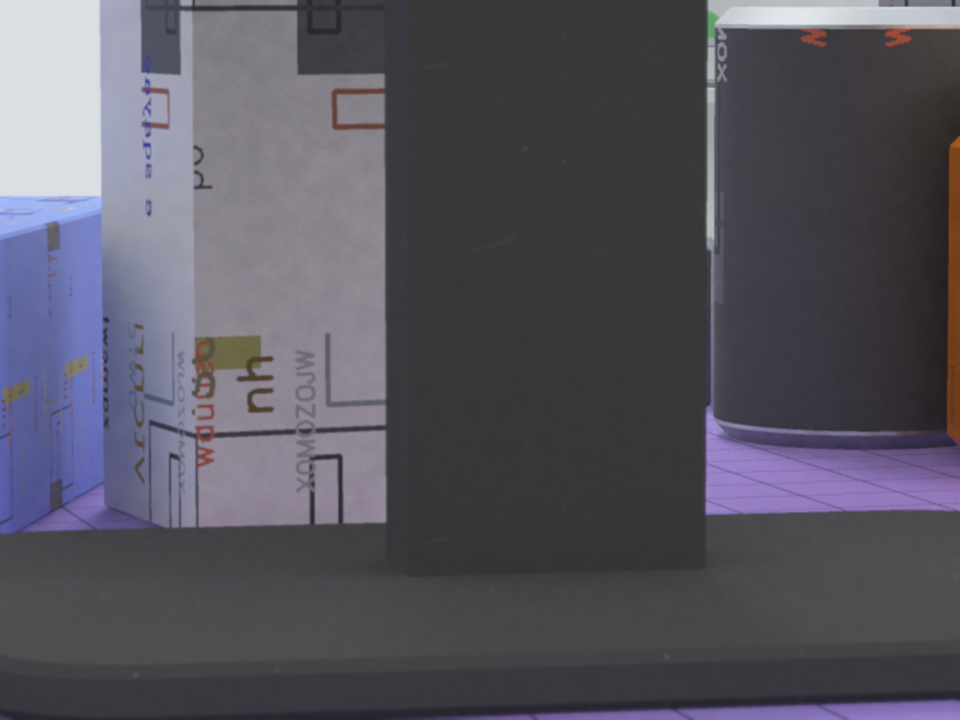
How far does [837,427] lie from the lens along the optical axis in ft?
3.452

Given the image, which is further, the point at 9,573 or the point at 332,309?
the point at 332,309

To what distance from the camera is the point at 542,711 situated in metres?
0.675

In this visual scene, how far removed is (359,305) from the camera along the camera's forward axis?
0.893 m

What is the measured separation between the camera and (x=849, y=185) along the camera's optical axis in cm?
104.6

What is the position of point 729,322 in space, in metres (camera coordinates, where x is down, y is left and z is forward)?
(-0.010, -0.063, 1.071)

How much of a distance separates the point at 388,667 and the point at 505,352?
0.106 meters

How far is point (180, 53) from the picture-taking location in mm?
881

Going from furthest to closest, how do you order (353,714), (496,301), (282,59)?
(282,59), (496,301), (353,714)

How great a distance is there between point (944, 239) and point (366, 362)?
213 mm

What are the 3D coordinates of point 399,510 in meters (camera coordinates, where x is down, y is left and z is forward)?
(0.027, 0.015, 0.768)

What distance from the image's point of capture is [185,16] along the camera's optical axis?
2.877 ft

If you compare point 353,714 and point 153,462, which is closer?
point 353,714

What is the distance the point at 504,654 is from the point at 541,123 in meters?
0.123

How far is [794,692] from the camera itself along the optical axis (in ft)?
2.234

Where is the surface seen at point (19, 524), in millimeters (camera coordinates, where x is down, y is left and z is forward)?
(35, 98, 898)

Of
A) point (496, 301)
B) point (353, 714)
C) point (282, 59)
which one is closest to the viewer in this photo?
point (353, 714)

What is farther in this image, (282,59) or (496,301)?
(282,59)

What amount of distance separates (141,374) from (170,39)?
0.248 ft

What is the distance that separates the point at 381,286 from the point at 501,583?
154 mm

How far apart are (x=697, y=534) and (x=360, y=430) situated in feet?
0.467

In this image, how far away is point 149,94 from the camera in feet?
2.956

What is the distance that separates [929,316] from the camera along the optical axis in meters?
1.052
